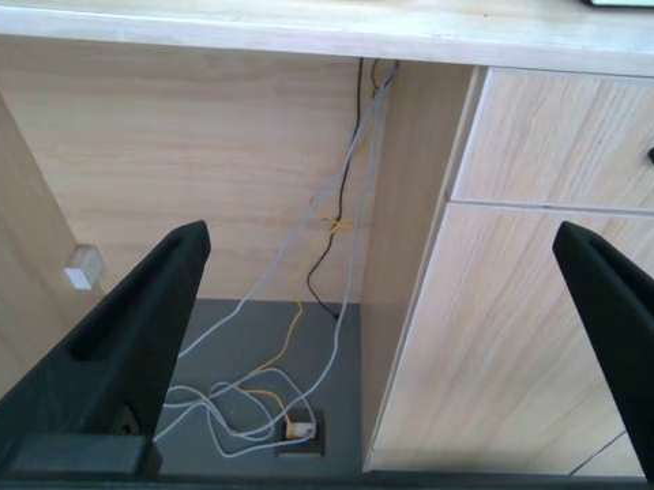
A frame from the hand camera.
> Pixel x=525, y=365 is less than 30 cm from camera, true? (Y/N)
N
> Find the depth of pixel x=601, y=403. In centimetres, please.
Pixel x=601, y=403 lies at roughly 70.9 cm from the camera.
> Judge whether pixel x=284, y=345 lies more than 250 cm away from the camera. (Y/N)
N
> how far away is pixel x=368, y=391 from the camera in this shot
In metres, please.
The range from the camera to pixel x=368, y=391 is 1.015 m.
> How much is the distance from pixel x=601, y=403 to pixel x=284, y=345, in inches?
The distance separating pixel x=601, y=403 and pixel x=284, y=345 is roughly 31.3 in.
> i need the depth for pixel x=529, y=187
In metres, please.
Relative to the camera, pixel x=529, y=187 sits at a depth of 0.419 m.
